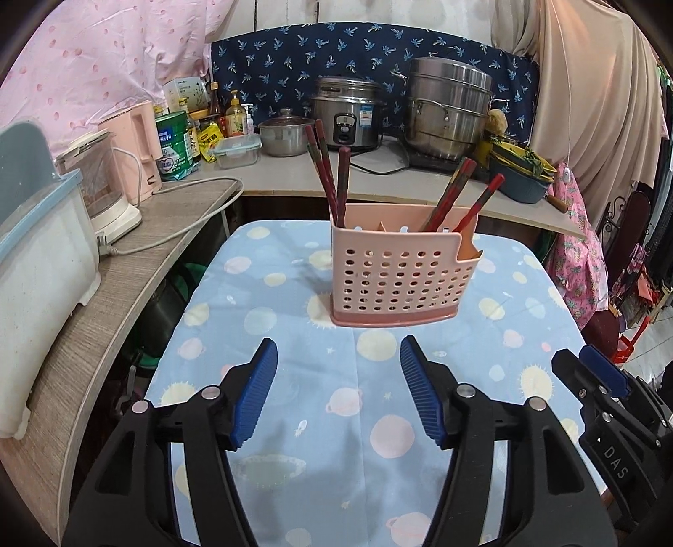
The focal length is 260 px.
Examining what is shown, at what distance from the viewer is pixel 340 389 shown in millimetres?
269

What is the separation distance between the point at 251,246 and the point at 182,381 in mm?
277

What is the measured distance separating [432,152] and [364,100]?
10.54 inches

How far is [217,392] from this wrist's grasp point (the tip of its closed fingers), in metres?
0.07

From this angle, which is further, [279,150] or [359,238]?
[279,150]

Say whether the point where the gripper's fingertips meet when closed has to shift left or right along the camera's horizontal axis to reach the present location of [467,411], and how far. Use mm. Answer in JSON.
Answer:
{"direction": "right", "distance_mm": 39}

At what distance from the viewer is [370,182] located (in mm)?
617

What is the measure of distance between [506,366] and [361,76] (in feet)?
3.51

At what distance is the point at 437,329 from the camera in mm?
332

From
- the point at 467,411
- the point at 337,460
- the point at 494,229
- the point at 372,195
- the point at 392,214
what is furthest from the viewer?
the point at 494,229

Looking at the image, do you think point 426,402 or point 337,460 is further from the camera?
point 337,460

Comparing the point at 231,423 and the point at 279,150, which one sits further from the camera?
the point at 279,150

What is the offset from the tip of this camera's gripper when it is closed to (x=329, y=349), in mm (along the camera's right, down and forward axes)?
(-10, 60, 177)

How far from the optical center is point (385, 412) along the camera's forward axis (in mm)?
248

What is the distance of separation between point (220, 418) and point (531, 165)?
31.95 inches

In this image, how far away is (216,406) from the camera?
0.07m

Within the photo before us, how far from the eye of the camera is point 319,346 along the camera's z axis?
0.31 m

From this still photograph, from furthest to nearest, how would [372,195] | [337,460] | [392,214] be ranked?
[372,195]
[392,214]
[337,460]

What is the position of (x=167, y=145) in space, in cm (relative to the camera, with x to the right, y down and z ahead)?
(-48.3, -36.1, 55.0)

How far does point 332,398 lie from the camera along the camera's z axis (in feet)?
0.86

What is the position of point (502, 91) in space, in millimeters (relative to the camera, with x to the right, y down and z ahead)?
(695, -764, 715)

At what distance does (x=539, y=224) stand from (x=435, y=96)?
46.2 cm

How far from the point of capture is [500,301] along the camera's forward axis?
1.204 feet

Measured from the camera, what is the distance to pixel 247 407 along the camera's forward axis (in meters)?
0.07

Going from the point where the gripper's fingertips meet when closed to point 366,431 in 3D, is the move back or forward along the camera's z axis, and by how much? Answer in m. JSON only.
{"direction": "forward", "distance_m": 0.101}

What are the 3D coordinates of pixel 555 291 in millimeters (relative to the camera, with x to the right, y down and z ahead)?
(439, 37, 385)

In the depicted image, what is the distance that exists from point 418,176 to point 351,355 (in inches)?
22.48
